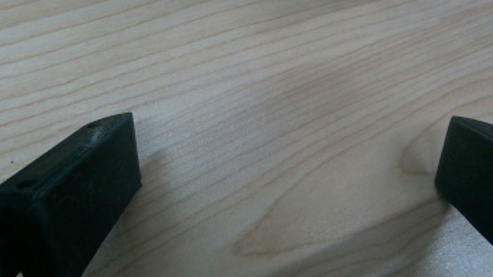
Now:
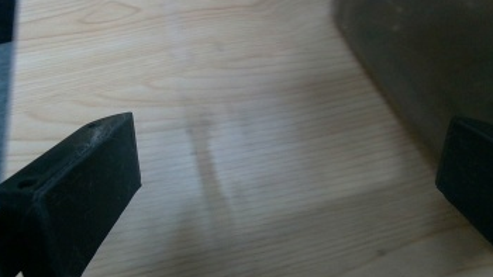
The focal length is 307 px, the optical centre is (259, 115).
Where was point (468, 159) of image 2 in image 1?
on the gripper
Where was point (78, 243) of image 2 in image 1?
on the gripper
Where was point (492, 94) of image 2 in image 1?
out of view
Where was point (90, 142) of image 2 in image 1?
on the gripper
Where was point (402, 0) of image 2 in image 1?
out of view
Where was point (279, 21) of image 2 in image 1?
out of view
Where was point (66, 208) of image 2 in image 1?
on the gripper
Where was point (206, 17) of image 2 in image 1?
out of view
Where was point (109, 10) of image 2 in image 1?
out of view
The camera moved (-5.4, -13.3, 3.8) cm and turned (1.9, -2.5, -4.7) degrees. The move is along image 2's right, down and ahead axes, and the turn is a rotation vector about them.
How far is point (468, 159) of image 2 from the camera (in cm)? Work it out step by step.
Match in image 1: it moves with the camera, so can't triangulate
Estimated depth ≈ 7.3 cm
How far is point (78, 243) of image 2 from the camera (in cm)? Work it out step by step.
Match in image 1: it moves with the camera, so can't triangulate
Estimated depth ≈ 6.1 cm
